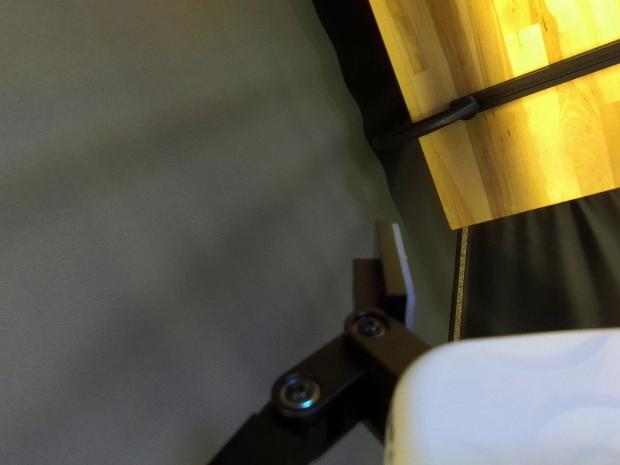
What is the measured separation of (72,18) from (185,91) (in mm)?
93

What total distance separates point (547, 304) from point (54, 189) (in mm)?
559

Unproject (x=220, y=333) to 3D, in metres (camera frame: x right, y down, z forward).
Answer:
(-0.065, 0.074, 0.339)

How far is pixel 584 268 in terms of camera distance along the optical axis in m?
0.59

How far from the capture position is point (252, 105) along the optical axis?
46.8 cm

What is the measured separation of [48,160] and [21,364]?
0.12 meters

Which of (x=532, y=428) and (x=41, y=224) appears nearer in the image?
(x=532, y=428)

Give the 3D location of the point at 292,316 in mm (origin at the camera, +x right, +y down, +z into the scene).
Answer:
(-15, 75, 405)

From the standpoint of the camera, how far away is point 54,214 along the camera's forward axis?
27.7 cm

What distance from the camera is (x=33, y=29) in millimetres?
308

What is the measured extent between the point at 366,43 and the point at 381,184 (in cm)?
18.4

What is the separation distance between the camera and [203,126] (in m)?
0.40

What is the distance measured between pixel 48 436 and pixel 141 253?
118mm

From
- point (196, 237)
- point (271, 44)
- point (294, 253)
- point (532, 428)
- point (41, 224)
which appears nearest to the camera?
point (532, 428)

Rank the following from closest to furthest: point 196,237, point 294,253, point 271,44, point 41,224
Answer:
point 41,224
point 196,237
point 294,253
point 271,44

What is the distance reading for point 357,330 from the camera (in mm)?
100

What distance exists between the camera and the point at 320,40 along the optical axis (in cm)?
63.9

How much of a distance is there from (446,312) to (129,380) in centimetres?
47.3

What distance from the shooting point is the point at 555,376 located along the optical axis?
0.07 metres

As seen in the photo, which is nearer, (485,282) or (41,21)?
(41,21)

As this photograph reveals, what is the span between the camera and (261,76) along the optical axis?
1.628ft

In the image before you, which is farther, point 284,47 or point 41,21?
point 284,47

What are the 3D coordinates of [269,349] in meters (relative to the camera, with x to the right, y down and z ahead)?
(-0.032, 0.095, 0.371)
